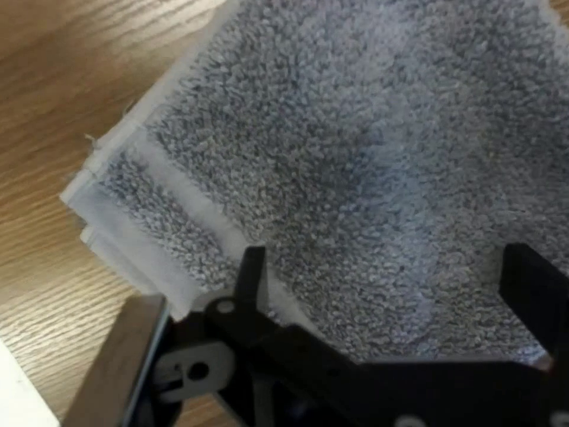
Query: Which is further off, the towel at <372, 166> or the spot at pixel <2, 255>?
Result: the spot at pixel <2, 255>
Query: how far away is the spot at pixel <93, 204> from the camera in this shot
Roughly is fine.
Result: ~17 centimetres
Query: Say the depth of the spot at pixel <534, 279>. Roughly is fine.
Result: ~13 centimetres
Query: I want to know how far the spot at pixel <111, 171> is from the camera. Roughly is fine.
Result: ~17 centimetres
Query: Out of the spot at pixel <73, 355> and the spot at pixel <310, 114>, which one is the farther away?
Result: the spot at pixel <73, 355>
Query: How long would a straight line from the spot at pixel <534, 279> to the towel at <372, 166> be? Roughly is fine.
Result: ~7 centimetres
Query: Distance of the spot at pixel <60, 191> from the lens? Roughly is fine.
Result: ~19 centimetres
